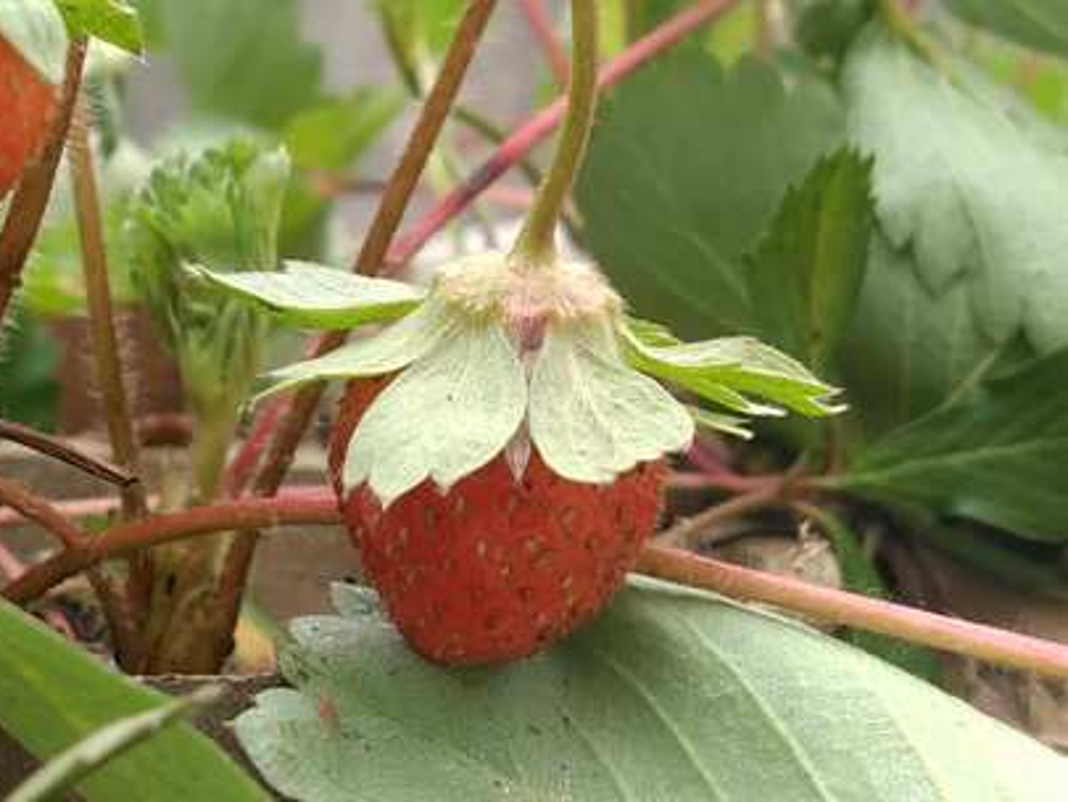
Which is the more distant of the ripe red strawberry at (494, 550) and pixel (766, 513)? -> Pixel (766, 513).
Which is the more distant of the green calyx at (526, 375) and pixel (705, 72)? -> Pixel (705, 72).
Which is the more distant of pixel (294, 294) and pixel (88, 684)? -> Pixel (294, 294).
Compute the norm of the vector from the ripe red strawberry at (494, 550) to the green calyx at (526, 375). Measure in millimetres. Roughly is fine. -> 12 mm.
